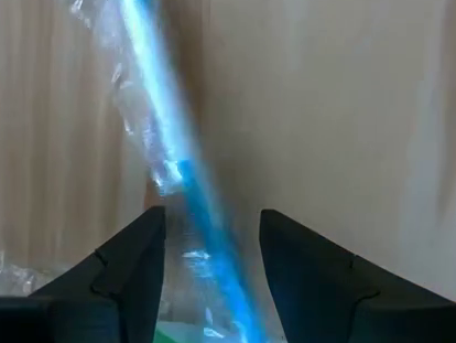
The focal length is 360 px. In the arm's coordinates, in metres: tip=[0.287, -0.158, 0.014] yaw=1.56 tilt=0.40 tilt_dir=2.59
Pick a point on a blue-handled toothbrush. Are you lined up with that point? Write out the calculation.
Blue-handled toothbrush: at (175, 164)
Spot straight below the gripper: (210, 228)
Error right in the picture ~ -0.011 m
Error up in the picture ~ 0.020 m
Picture right, in the arm's axes = (cos(yaw), sin(yaw)) = (cos(1.56), sin(1.56)) = (0.011, 1.000)
Picture up, in the arm's axes = (-sin(yaw), cos(yaw)) = (-1.000, 0.011)
Move = error right * picture right + error up * picture up = -0.011 * (0.011, 1.000) + 0.020 * (-1.000, 0.011) = (-0.020, -0.011) m
Target = tip + move = (0.287, -0.158) + (-0.020, -0.011) = (0.267, -0.169) m
Distance to move = sqrt((-0.020)**2 + (-0.011)**2) = 0.023 m
Lined up (within 0.02 m)? 0.023 >= 0.02, so no
